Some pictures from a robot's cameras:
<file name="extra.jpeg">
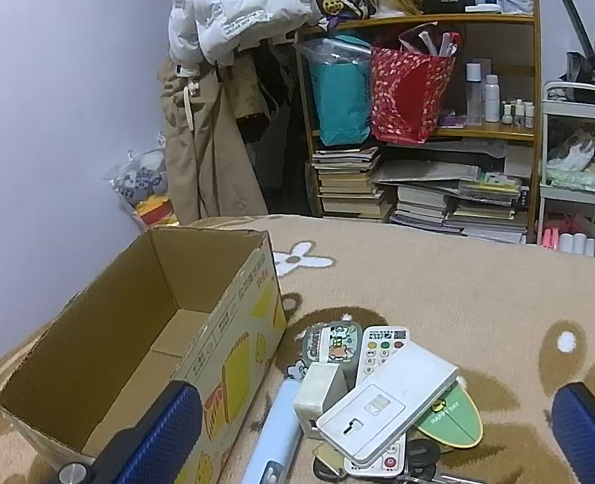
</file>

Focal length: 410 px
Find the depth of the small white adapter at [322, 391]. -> ~28.9 centimeters
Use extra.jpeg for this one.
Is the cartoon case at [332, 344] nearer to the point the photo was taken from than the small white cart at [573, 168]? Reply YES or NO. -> YES
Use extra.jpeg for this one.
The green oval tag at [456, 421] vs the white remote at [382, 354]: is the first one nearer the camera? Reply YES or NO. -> YES
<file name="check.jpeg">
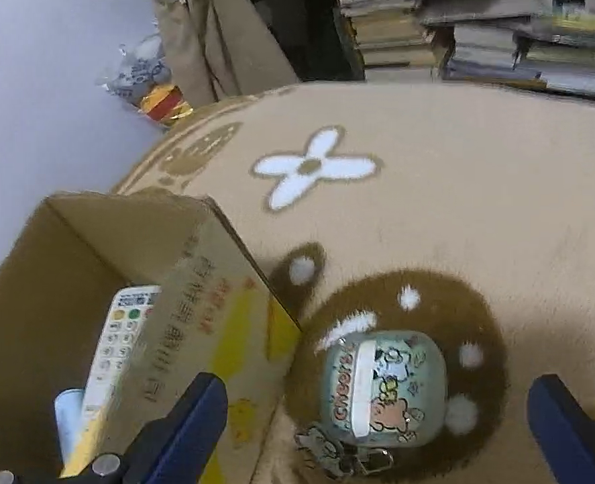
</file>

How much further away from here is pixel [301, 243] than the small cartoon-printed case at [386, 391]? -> ~10.2 centimeters
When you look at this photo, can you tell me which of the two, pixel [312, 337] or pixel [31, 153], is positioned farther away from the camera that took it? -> Pixel [31, 153]
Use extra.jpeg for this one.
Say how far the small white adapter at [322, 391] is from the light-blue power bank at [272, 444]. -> ~5.5 centimeters
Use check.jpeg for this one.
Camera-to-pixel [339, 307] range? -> ~22.3 centimeters
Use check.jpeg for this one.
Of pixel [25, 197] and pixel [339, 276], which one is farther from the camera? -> Pixel [25, 197]
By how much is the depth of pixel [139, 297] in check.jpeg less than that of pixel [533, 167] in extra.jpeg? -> 71.8 centimeters
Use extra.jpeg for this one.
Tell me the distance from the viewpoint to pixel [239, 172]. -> ~129.0 centimeters
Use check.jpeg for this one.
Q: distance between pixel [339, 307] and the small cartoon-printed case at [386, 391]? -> ~6.8 centimeters
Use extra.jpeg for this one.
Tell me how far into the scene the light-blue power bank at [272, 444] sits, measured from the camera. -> ~27.5 centimeters
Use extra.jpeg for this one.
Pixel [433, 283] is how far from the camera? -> ~44.2 centimeters
